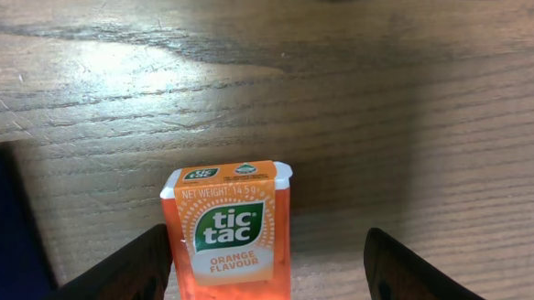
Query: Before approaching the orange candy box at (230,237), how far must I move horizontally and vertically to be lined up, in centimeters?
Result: left 0.9, then up 1.1
